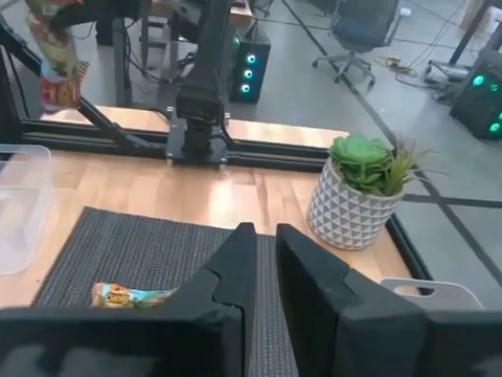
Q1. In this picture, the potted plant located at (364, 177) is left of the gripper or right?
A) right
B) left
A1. A

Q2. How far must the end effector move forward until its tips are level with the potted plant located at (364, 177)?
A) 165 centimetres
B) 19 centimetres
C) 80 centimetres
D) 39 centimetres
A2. D

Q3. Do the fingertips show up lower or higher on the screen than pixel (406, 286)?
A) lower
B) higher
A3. B

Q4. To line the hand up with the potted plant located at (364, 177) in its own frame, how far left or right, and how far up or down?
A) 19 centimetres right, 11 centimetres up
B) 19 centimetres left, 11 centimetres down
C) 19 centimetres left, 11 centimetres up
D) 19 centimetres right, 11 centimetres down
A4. D

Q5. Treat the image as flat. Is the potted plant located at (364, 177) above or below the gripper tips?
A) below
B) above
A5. B

